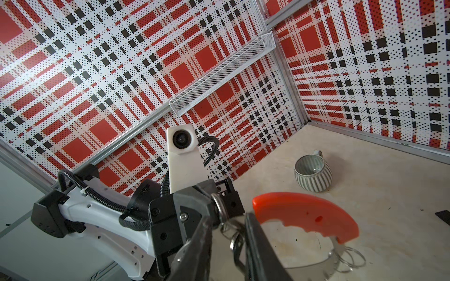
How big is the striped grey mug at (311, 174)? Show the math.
Actual span ~ 9.6 cm
Endpoints: (297, 181), (328, 166)
Span in pixels = sqrt((328 - 297)**2 + (181 - 166)**2) = 34 px
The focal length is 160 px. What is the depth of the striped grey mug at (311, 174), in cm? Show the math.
Distance from the camera = focal length * actual span / span in pixels = 160 * 9.6 / 34 = 45.2 cm
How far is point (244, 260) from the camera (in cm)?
11.0
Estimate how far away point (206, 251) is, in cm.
7.2
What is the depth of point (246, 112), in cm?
74.5
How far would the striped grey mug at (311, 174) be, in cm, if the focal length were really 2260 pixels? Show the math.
Distance from the camera = focal length * actual span / span in pixels = 2260 * 9.6 / 34 = 638.1 cm
